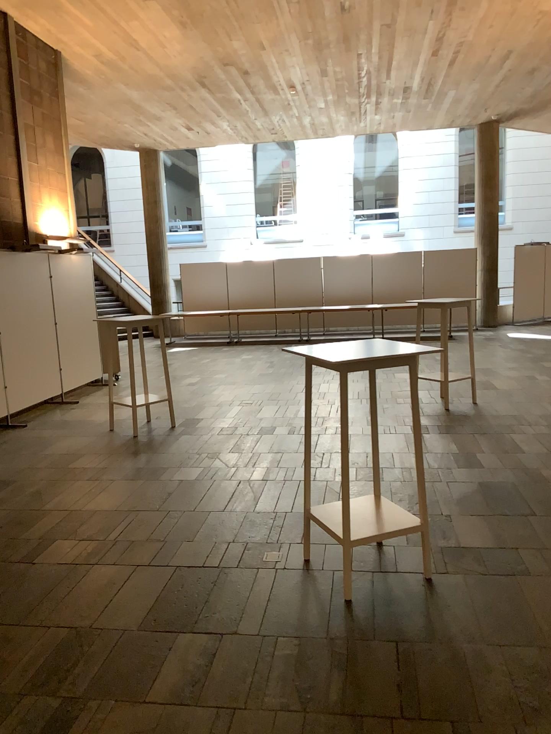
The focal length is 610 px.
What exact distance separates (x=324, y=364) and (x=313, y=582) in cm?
113

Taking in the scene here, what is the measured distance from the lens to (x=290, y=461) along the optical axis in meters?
4.97

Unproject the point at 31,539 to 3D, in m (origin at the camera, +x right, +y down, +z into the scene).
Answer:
(-1.48, 1.10, 3.72)

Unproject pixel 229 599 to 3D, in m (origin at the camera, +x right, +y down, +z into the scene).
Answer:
(-0.22, 1.17, 2.98)

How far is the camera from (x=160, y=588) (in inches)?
122

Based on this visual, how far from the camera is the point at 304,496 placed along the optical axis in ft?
10.7

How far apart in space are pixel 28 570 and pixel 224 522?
3.84ft

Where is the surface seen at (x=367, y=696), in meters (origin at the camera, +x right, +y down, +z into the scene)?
(0.34, 1.25, 2.26)

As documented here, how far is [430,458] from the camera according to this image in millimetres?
4926

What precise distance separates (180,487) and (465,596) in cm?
230

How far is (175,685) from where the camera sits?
2371 millimetres

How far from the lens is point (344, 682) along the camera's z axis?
2340 mm

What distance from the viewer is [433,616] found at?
108 inches

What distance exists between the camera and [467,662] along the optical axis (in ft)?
7.97

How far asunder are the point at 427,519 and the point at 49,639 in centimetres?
223

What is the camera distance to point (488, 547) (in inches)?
133
